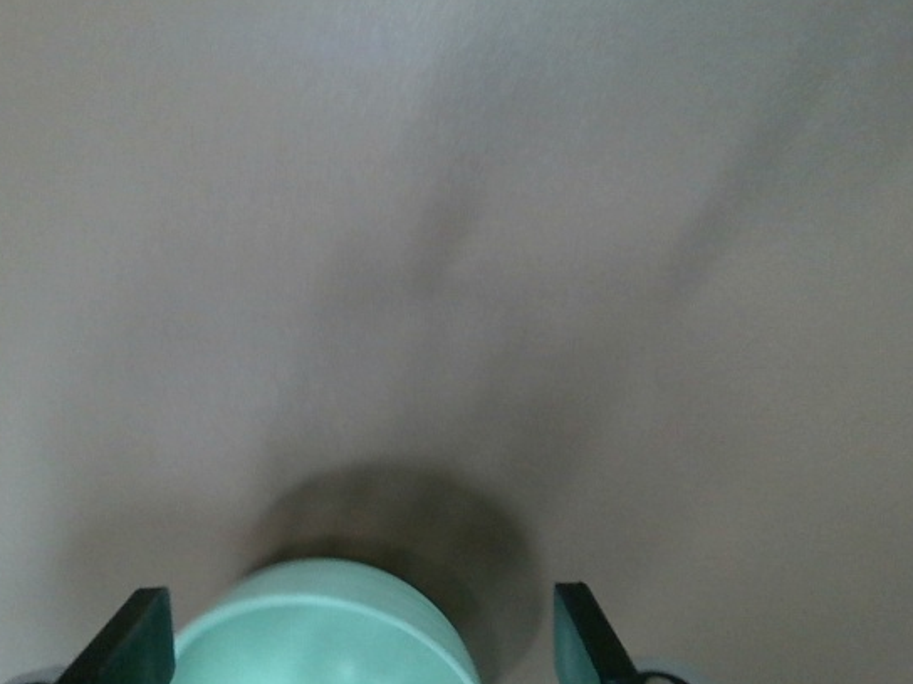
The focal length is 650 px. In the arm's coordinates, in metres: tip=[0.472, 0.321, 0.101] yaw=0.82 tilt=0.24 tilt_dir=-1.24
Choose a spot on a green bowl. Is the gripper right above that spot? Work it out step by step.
Green bowl: pixel (324, 656)
Going straight down, the gripper lands at: (408, 420)
Offset right in the picture ≈ -0.035 m
Offset up in the picture ≈ -0.104 m
Picture right, in the arm's axes = (cos(yaw), sin(yaw)) = (cos(0.82), sin(0.82)) = (0.682, 0.731)
Picture up, in the arm's axes = (-sin(yaw), cos(yaw)) = (-0.731, 0.682)
Move = offset right × picture right + offset up × picture up = -0.035 × (0.682, 0.731) + (-0.104) × (-0.731, 0.682) = (0.052, -0.097) m
Target = tip + move = (0.472, 0.321) + (0.052, -0.097) = (0.524, 0.224) m
Distance to move = √(0.052² + (-0.097)²) = 0.110 m
Lined up (within 0.02 m)? 0.110 ≥ 0.02, so no
